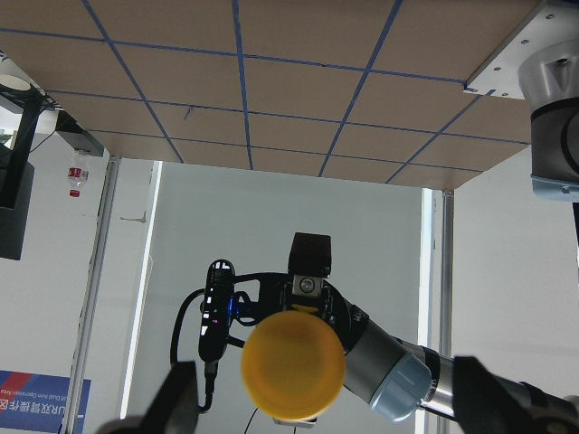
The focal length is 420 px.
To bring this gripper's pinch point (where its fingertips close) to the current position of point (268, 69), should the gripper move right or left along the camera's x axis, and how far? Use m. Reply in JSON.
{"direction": "left", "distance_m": 0.057}

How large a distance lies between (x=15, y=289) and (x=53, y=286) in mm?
229

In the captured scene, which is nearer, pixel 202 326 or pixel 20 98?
pixel 202 326

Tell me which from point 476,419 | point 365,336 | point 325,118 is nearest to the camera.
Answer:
point 476,419

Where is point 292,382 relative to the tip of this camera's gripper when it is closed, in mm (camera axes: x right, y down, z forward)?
(-11, 14, 22)

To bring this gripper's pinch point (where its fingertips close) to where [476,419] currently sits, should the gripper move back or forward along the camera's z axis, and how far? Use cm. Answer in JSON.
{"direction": "back", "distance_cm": 3.3}

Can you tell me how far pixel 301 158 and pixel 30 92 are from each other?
78.3 centimetres

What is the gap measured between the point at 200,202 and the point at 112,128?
1.422 m

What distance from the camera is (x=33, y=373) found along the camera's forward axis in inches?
98.35

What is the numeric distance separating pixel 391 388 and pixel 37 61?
91.0 centimetres

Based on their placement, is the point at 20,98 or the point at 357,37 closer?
the point at 357,37

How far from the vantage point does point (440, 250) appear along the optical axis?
1496 millimetres

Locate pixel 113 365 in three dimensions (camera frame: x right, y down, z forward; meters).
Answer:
(-1.061, 0.888, 2.506)

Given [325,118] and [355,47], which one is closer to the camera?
[355,47]

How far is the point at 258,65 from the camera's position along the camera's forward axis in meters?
0.806

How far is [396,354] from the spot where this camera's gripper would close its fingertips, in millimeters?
333

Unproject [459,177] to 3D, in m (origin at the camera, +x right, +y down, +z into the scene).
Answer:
(0.542, -0.128, 1.360)

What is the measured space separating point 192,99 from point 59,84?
30.4 centimetres

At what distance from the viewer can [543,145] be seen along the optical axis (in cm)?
64.5

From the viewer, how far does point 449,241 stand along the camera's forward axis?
1479 mm

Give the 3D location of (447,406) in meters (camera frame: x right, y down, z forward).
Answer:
(0.205, 0.249, 0.552)

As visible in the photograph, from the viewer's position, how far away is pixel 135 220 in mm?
2610

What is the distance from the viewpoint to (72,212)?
265.3 centimetres

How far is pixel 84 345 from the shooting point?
4.371 feet

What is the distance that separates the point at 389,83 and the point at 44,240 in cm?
252.5

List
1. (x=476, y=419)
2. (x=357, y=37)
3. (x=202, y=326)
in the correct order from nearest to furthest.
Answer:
(x=476, y=419)
(x=202, y=326)
(x=357, y=37)

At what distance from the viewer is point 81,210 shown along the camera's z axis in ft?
8.715
